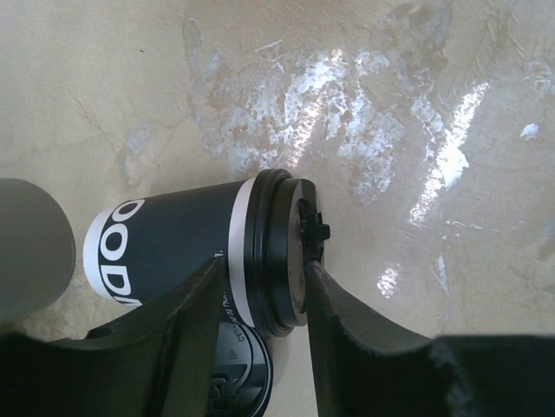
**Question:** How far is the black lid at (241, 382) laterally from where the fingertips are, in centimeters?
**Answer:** left 2.0 centimeters

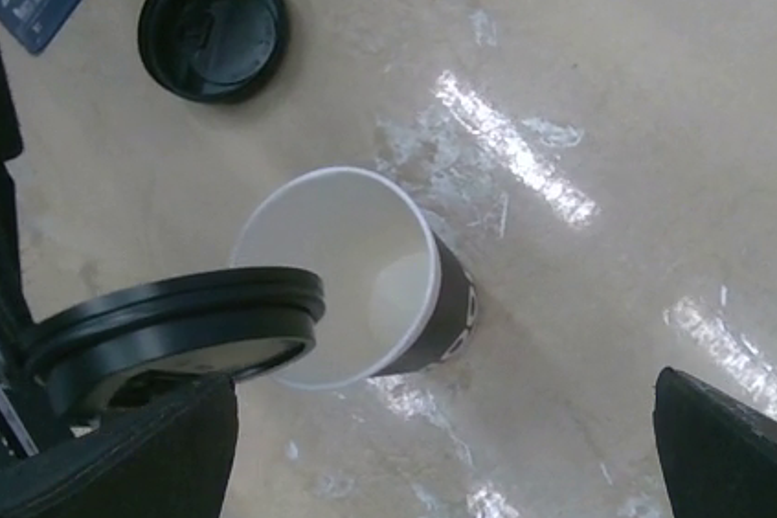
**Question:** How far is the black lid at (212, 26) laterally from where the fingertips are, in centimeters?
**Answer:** left 14.4 centimeters

